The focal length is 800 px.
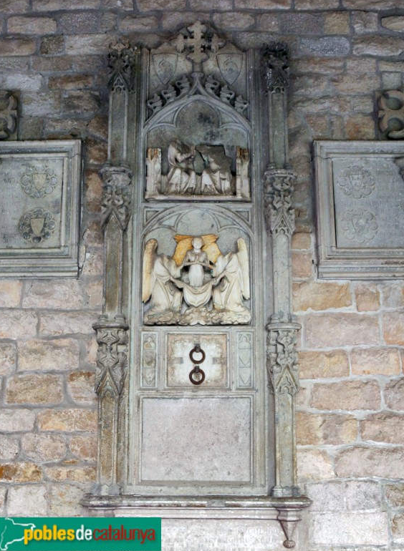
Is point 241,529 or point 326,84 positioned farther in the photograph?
point 326,84

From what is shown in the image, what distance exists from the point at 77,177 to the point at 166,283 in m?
1.14

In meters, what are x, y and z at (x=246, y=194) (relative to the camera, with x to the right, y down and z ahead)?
(0.34, -0.62, 6.17)

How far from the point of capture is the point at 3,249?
20.1ft

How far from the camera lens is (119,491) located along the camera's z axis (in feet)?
18.1

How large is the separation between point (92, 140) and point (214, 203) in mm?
1149

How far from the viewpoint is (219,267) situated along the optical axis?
19.6ft

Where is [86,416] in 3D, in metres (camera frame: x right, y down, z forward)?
(-0.84, 1.03, 5.84)

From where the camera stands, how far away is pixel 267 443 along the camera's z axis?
565cm

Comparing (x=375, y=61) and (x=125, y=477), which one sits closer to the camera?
(x=125, y=477)

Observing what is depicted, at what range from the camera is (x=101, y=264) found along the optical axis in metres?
6.14

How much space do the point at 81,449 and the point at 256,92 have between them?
10.1 ft

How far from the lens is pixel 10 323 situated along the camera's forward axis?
603 cm

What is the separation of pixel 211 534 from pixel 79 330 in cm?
177

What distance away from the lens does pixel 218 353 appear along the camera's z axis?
584cm

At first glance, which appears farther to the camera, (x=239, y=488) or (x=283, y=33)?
(x=283, y=33)

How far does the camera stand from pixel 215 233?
612 centimetres

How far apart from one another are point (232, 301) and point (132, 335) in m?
0.77

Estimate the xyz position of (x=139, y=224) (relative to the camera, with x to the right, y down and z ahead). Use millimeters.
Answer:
(-478, -391, 6103)

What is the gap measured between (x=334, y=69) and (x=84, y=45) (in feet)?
6.84

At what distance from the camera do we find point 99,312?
6.04 meters
